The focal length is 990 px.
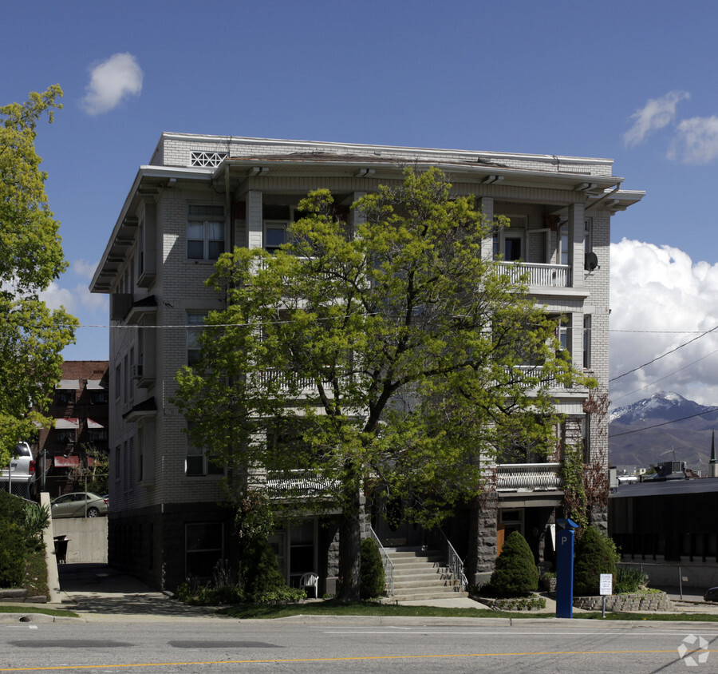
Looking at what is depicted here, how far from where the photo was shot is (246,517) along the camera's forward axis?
2831 cm

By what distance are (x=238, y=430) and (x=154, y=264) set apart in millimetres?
9577

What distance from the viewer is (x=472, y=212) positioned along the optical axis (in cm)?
2542

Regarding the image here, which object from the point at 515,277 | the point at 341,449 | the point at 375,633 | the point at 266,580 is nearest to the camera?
the point at 375,633

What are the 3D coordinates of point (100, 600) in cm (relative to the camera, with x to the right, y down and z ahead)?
(-733, 747, 2803)

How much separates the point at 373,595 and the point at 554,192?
1442 cm

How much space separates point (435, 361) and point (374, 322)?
2176mm

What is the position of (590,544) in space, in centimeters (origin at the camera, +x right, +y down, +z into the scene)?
(704, 629, 2997)

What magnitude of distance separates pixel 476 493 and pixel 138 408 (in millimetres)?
12186

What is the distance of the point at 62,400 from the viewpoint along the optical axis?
7331 centimetres

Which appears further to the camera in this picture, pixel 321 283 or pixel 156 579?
pixel 156 579

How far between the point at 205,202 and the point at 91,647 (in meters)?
19.5

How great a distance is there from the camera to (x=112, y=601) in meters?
27.7

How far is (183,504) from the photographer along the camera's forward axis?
3078cm

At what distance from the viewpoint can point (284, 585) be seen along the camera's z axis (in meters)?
27.6

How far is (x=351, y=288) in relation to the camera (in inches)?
984

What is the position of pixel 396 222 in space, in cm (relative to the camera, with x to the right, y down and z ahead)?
(115, -348, 2998)

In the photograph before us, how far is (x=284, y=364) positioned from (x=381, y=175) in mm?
8967

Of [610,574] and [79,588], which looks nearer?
[610,574]

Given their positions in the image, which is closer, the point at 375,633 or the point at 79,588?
the point at 375,633

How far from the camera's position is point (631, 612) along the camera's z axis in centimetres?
2858

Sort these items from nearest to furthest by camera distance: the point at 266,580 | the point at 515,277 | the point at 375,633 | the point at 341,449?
the point at 375,633, the point at 341,449, the point at 266,580, the point at 515,277

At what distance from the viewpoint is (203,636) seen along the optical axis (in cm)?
1733
